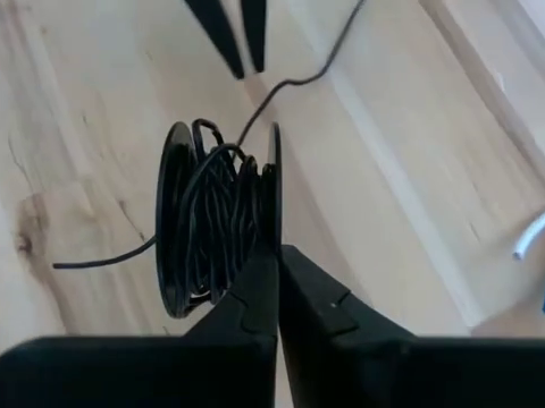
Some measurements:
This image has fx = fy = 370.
From point (x=21, y=71) to the small black spool at (x=216, y=221) it is 5.7 in.
The range from the camera to the small black spool at (x=216, y=221) is 4.7 in.
The z-distance from the camera to point (x=309, y=190) is 7.1 in.
In the real scene, point (x=0, y=31) and point (x=277, y=81) are separated by 5.9 in, point to point.
From the viewpoint of this photo, point (x=0, y=31) is 7.1 in away.
The camera sees point (x=21, y=71) at a depth of 7.0 in.
The distance from the camera to point (x=277, y=81) comes out to 7.6 in.
